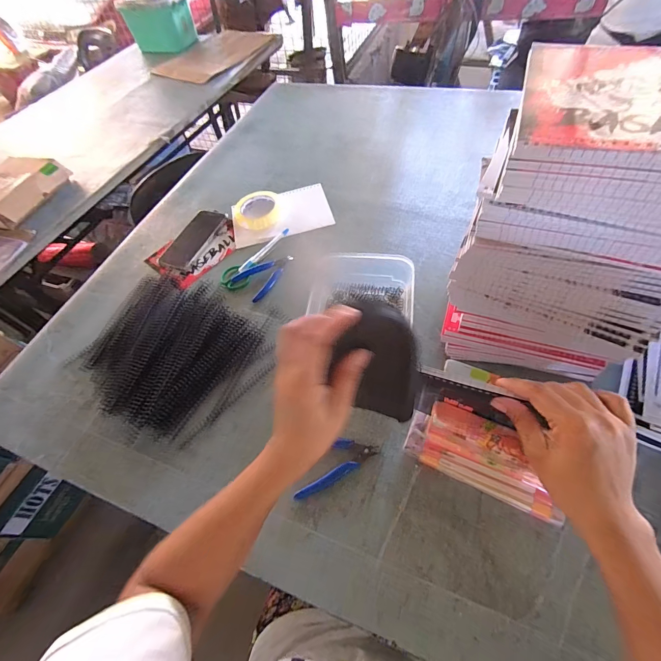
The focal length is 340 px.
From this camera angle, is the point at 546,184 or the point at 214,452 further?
the point at 214,452

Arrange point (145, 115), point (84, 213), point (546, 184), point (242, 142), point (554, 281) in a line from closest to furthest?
point (546, 184)
point (554, 281)
point (242, 142)
point (84, 213)
point (145, 115)

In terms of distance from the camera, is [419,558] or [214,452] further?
[214,452]

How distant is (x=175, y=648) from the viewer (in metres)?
0.26

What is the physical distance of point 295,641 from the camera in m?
0.46

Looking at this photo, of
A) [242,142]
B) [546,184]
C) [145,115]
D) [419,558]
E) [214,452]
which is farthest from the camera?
[145,115]

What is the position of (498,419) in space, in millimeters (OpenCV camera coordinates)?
(170, 90, 345)

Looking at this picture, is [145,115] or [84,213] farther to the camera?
[145,115]

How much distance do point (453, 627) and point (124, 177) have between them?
1563mm

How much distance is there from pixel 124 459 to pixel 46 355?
0.31 metres

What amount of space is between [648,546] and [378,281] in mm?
448

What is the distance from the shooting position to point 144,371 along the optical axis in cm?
54.5

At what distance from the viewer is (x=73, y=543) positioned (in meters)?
1.23

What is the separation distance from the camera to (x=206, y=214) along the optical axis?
78.3cm

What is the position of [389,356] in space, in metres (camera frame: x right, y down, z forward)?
(0.051, 0.022, 0.295)

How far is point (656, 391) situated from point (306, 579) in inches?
17.53

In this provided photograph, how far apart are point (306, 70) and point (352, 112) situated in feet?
5.10

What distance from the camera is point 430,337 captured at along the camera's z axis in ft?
1.80

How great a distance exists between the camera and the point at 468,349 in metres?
0.50

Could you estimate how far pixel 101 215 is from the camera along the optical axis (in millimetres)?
1276

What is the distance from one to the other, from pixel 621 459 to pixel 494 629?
24.7cm

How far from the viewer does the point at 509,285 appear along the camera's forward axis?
36.3cm

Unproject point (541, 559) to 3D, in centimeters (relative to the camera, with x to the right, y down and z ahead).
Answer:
(23.4, 25.4, 37.8)
